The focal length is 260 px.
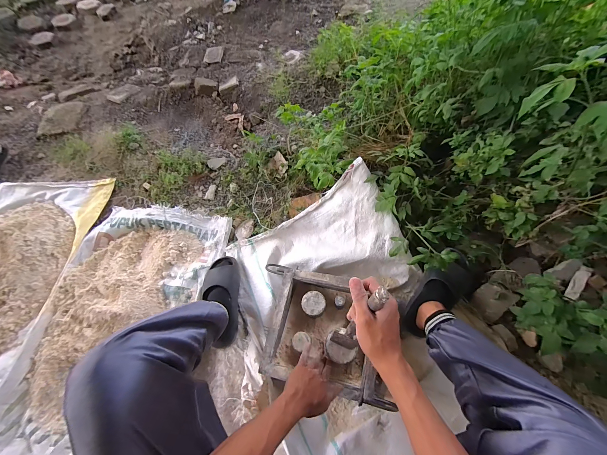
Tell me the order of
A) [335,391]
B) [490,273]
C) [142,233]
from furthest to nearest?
[142,233]
[490,273]
[335,391]

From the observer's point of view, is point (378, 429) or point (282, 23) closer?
point (378, 429)

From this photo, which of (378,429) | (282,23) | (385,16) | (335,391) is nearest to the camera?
(335,391)

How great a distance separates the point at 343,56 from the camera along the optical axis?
1.093m

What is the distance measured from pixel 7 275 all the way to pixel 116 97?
2.936 ft

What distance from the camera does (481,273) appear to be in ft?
2.352

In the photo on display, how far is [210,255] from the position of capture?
0.859m

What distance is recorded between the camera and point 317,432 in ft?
1.951

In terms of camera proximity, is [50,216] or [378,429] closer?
[378,429]

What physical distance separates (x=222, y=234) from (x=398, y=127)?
2.209ft

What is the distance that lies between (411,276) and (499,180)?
330 mm

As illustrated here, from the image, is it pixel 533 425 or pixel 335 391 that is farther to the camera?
pixel 335 391

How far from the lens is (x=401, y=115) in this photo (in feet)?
2.591

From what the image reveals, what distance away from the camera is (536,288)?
0.494 m

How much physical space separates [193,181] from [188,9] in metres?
1.381

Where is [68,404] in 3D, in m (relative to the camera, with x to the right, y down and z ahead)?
(-0.242, 0.182, 0.268)

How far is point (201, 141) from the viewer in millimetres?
1133

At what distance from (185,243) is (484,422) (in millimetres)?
857

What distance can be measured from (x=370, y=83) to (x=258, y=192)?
500 mm

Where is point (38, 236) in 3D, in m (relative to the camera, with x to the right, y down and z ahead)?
(-0.881, 0.030, 0.866)

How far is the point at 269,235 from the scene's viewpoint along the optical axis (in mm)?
803

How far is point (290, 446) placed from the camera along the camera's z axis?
555 mm

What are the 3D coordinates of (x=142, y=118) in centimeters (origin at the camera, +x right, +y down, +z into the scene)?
(-74.9, -50.9, 121.2)
